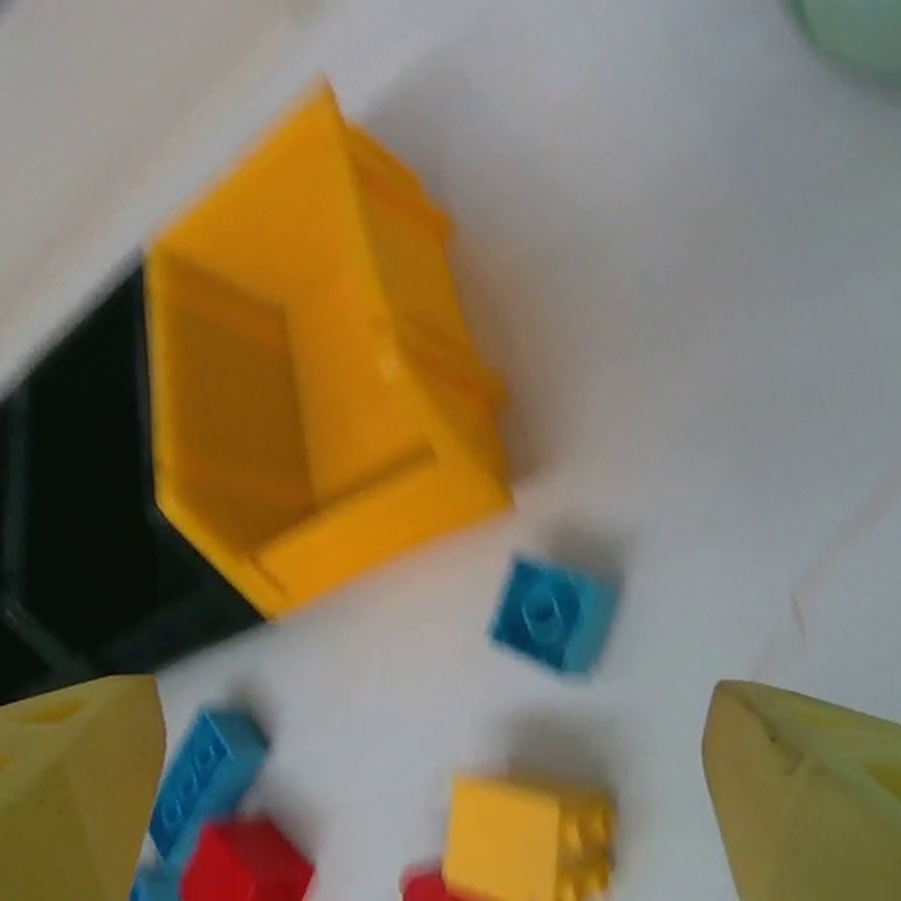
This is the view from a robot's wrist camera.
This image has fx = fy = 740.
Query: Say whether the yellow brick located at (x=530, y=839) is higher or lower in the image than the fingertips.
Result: lower
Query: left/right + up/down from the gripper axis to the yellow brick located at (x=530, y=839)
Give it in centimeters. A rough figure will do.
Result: 3 to the right, 12 down
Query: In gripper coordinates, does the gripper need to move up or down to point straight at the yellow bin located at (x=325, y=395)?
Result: down
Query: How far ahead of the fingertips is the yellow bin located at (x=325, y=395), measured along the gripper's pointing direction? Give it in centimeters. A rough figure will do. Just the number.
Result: 26
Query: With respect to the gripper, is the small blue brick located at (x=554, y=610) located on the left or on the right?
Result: right
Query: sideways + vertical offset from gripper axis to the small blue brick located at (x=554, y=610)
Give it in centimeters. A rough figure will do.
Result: 4 to the right, 8 down
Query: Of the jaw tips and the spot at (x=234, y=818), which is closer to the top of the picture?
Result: the jaw tips
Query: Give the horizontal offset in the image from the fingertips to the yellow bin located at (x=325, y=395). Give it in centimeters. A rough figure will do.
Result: 5 to the left
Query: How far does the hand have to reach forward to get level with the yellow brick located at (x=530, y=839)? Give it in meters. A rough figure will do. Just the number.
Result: 0.07
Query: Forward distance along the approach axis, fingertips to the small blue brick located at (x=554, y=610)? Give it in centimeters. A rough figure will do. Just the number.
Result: 12
